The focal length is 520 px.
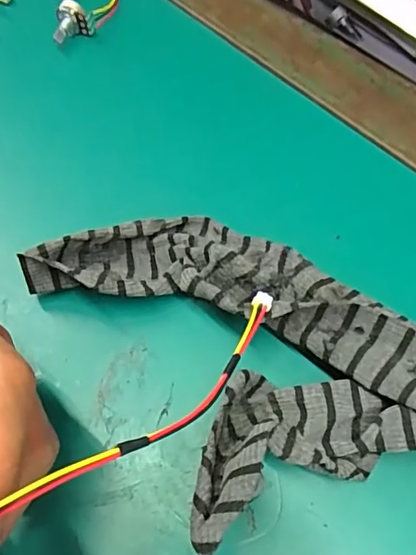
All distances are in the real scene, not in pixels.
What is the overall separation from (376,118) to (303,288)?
0.123 m

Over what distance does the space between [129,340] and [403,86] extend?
0.210 m

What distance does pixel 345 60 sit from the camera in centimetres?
30.8

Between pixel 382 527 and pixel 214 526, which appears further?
pixel 382 527

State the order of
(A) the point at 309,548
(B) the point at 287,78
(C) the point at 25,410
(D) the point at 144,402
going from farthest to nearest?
(B) the point at 287,78 > (D) the point at 144,402 > (A) the point at 309,548 > (C) the point at 25,410

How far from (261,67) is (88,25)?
10.7 cm

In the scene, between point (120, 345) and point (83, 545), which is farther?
point (120, 345)

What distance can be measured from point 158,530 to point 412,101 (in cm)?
25.4

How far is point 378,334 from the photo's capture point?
205mm

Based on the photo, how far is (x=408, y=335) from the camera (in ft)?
0.655

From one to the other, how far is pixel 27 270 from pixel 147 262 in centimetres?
5.5

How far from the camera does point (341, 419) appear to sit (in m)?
0.197

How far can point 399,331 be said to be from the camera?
0.200 metres

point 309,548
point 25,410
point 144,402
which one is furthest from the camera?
point 144,402

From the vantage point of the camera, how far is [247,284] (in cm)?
22.5

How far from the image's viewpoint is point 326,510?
0.198 meters

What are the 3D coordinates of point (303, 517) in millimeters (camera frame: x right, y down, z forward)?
(37, 92, 196)

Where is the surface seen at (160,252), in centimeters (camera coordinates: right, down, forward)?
(-2.2, -1.1, 24.5)

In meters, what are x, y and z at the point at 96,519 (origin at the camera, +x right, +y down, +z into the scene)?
(-0.043, 0.094, 0.197)

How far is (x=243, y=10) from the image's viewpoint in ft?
1.097

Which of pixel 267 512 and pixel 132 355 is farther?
pixel 132 355

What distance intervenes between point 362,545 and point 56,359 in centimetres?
14.6

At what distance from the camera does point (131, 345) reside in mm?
230
